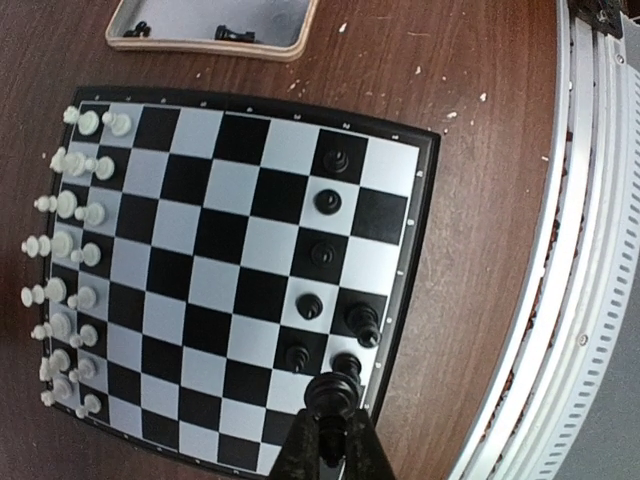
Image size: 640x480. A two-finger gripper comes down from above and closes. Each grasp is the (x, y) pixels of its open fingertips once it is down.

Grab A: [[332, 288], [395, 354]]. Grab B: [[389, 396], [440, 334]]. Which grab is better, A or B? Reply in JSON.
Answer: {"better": "A", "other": "misses"}

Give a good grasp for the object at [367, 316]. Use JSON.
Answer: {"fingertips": [[336, 354], [394, 291]]}

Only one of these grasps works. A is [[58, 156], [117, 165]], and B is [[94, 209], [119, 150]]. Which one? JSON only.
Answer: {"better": "A", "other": "slips"}

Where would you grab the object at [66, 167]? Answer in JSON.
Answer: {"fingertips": [[85, 185], [94, 145]]}

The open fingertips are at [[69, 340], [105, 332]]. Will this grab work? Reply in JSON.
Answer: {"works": true}

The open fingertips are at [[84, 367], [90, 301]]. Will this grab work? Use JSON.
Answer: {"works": false, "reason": "blocked"}

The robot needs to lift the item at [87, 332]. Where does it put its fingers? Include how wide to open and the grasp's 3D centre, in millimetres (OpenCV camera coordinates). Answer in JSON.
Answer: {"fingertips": [[64, 309], [111, 362]], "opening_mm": 56, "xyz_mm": [-181, 64, 202]}

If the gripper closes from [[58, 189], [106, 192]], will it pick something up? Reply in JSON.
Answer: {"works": false, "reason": "slips"}

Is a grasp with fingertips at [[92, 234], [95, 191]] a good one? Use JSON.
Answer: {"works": true}

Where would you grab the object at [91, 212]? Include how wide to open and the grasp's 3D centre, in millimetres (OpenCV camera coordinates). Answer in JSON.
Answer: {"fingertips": [[92, 234], [95, 191]], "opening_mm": 31, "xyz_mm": [-165, -26, 196]}

